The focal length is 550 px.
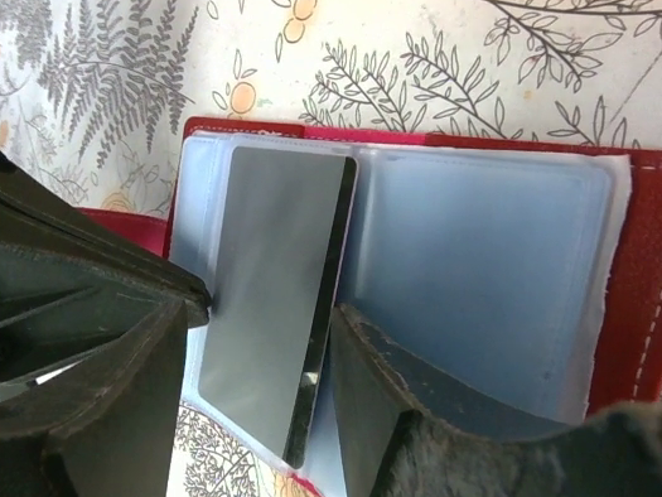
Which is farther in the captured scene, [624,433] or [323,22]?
[323,22]

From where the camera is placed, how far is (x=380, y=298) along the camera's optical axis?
0.140 m

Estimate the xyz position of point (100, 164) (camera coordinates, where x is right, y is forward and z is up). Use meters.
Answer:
(-0.112, 0.252, 0.041)

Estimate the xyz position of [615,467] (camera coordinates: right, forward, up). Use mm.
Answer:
(17, 36, -14)

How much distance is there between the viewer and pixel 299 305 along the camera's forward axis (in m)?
0.153

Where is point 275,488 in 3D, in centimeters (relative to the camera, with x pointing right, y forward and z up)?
(-1.8, 17.2, -7.6)

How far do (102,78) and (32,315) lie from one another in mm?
135

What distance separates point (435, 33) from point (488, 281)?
0.065 m

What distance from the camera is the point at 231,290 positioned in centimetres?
17.3

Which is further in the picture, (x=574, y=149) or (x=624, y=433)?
(x=574, y=149)

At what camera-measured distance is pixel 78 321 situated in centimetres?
17.2

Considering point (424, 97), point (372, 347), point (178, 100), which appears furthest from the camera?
point (178, 100)

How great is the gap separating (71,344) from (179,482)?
7.1 cm

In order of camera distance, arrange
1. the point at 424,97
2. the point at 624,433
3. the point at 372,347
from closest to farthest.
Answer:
the point at 624,433 < the point at 372,347 < the point at 424,97

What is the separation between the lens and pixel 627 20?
0.116 meters

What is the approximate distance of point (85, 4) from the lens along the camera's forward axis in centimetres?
26.8

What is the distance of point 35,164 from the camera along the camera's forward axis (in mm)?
303

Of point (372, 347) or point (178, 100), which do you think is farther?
point (178, 100)

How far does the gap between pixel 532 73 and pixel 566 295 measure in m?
0.050

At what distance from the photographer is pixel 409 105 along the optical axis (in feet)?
0.478

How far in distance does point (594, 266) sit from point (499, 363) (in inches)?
1.06

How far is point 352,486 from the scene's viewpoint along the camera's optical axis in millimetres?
108

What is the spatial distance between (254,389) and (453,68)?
10.5 cm
